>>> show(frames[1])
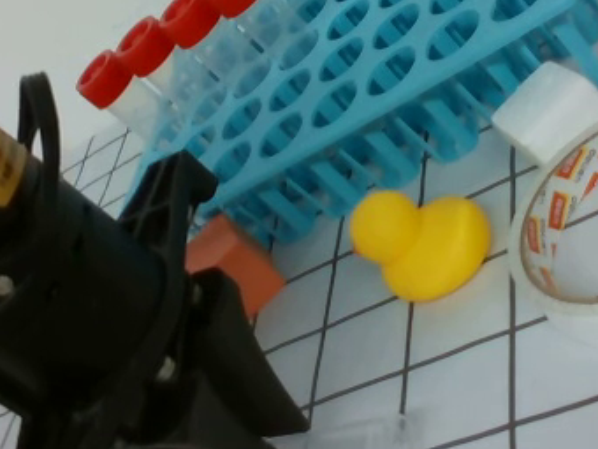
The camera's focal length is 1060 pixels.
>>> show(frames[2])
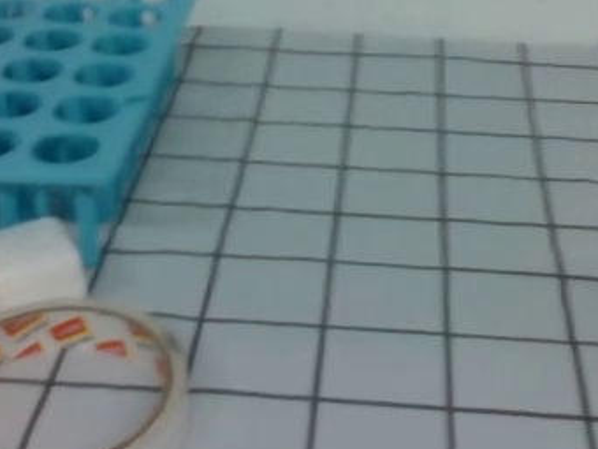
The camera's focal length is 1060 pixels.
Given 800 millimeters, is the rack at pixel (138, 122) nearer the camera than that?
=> Yes
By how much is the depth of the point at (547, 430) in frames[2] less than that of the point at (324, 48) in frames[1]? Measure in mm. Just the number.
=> 131
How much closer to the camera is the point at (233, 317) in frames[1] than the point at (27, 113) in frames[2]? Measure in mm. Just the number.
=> 88
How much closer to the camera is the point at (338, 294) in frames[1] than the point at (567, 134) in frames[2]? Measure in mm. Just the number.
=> 76
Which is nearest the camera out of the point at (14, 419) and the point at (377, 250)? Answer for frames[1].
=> point at (377, 250)
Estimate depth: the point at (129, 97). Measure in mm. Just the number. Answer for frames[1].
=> 562
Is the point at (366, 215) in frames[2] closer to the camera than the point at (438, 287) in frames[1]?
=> No
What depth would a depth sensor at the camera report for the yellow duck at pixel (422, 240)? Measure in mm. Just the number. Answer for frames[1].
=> 408
